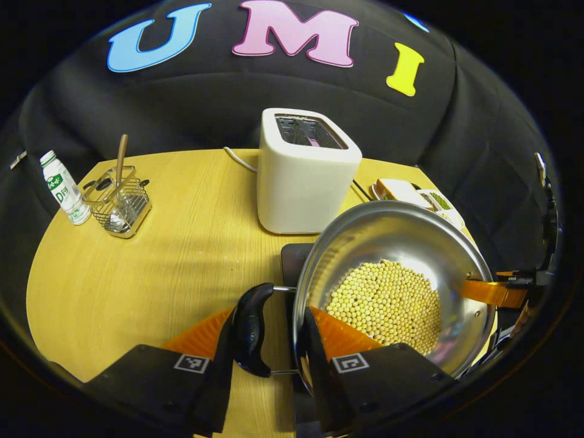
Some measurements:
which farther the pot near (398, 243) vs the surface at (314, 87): The surface at (314, 87).
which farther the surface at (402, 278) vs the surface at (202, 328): The surface at (402, 278).
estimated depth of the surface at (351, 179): 24.1 cm.
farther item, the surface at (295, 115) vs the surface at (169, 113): The surface at (169, 113).
